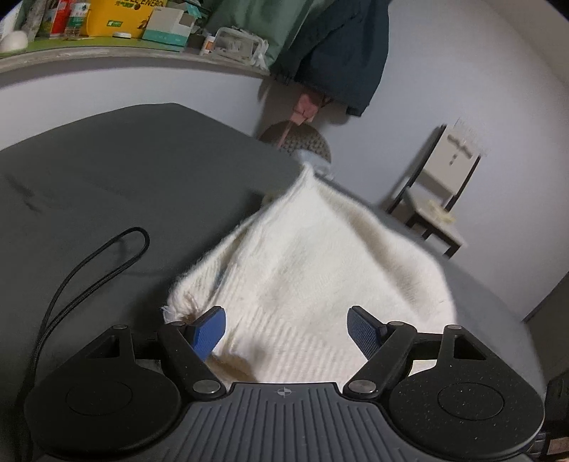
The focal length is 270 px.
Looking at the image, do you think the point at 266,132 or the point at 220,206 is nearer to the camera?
the point at 220,206

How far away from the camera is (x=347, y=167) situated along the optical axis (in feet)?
5.65

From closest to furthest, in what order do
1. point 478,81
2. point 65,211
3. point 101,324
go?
point 101,324
point 65,211
point 478,81

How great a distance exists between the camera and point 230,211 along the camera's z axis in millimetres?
359

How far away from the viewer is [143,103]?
0.53 m

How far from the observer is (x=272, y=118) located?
5.148 ft

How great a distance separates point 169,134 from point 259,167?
19.4 centimetres

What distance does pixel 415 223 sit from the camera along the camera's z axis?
1291 mm

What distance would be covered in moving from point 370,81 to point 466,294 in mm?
1146

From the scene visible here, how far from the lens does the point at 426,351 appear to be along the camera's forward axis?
0.09 m

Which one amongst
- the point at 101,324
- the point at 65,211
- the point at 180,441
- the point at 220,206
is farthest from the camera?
the point at 220,206

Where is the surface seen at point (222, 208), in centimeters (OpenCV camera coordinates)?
(-8.4, -5.1, 35.7)

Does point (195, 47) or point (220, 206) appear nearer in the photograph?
point (220, 206)

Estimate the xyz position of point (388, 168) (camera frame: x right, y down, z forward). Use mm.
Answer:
(700, -513, 1656)

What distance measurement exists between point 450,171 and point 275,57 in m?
1.28

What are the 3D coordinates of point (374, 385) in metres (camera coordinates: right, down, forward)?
(0.024, 0.038, 0.062)

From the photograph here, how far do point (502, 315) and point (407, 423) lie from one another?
830 millimetres

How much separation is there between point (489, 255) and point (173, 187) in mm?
2289

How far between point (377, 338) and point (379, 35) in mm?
1476

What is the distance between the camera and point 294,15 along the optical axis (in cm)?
91.8

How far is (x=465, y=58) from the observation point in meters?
1.11

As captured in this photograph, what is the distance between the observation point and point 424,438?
0.130 feet
